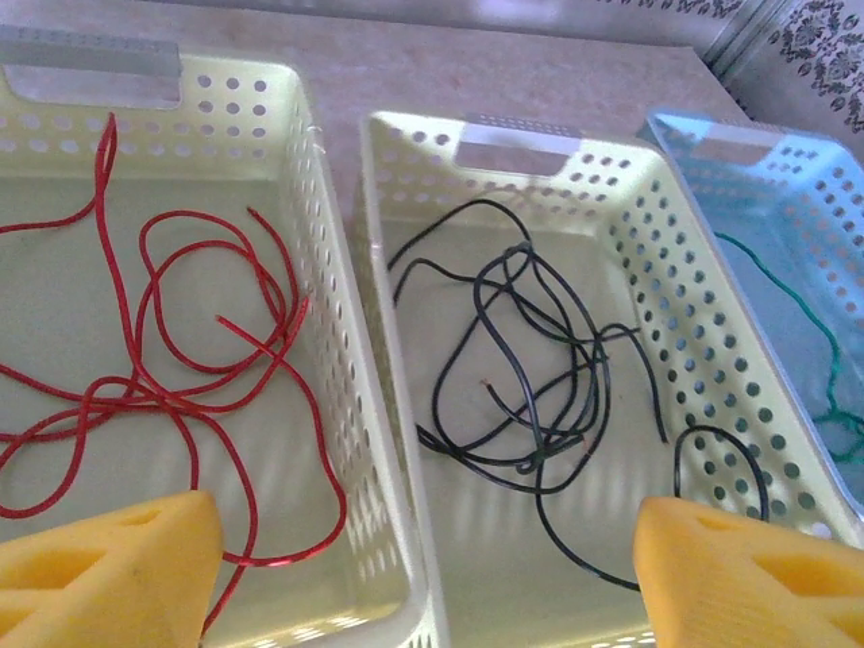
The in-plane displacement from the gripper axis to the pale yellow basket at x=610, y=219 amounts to 137 mm to the right and 29 mm down.
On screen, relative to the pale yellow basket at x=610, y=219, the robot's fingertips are lower.
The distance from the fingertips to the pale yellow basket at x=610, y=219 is 352 mm.
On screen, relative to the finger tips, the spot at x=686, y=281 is higher.
